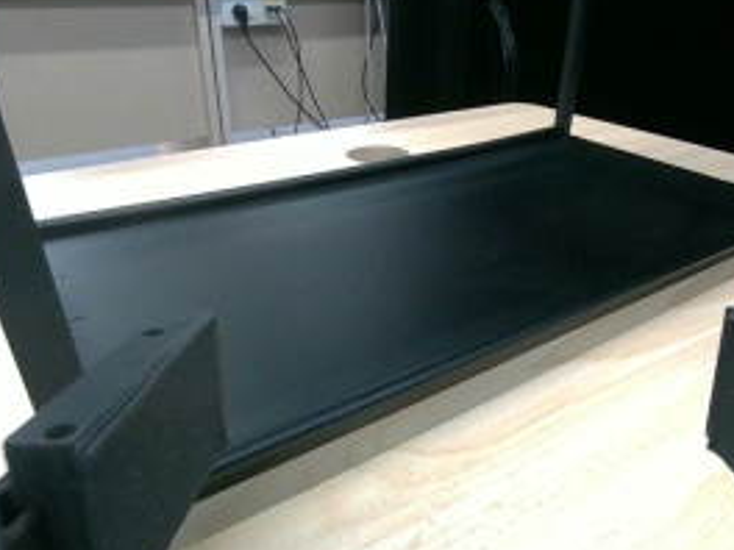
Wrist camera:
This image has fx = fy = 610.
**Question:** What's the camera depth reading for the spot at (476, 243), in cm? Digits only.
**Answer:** 25.7

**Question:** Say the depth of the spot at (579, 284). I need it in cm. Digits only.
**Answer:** 22.4

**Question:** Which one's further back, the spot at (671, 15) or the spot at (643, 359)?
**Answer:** spot at (671, 15)

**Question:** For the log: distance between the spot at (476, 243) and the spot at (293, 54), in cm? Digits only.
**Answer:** 148.6

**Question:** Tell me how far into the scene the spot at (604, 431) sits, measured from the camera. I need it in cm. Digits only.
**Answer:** 15.7

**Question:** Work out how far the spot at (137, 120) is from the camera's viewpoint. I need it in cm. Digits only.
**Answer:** 145.4

